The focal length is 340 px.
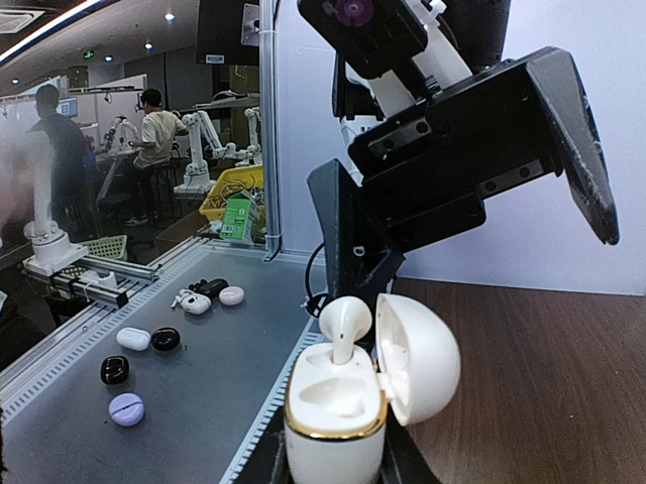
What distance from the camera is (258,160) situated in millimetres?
1239

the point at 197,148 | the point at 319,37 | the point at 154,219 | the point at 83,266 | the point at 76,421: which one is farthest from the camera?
the point at 154,219

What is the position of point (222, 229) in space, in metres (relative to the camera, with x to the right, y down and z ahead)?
(-0.272, -0.026, 0.861)

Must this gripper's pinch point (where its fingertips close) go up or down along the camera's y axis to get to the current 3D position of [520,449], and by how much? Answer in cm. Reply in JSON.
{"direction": "down", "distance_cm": 19.7}

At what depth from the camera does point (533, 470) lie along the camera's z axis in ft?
0.921

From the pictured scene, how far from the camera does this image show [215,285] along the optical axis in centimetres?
64.2

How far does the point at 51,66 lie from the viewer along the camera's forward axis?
3.672 m

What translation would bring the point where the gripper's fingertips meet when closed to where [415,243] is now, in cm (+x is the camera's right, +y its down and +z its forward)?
(4.7, -5.2, 9.2)

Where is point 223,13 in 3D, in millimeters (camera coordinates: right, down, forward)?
(-256, -556, 690)

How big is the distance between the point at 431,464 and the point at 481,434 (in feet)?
0.262

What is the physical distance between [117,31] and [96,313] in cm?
475.2

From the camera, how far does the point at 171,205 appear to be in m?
3.242

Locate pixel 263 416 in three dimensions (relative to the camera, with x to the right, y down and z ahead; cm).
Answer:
(-8.0, 22.2, 38.4)

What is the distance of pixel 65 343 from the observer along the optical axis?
47.2cm

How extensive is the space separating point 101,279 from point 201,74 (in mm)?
3771

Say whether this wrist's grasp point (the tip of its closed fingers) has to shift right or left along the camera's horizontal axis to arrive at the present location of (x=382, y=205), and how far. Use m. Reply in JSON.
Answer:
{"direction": "right", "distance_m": 0.027}

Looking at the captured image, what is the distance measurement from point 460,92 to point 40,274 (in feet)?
3.062

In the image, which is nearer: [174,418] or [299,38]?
[174,418]

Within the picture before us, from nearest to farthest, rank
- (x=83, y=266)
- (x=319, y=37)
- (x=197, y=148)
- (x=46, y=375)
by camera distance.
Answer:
(x=46, y=375) → (x=319, y=37) → (x=83, y=266) → (x=197, y=148)

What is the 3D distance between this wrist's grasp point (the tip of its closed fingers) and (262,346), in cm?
44.9

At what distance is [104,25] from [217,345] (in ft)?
16.913

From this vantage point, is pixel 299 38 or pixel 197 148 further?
pixel 197 148

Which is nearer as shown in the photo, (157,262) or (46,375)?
(46,375)

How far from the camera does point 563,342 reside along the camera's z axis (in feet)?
1.588

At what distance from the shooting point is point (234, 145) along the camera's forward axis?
1.235m

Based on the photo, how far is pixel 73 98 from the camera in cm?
241.2

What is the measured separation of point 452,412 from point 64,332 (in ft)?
2.213
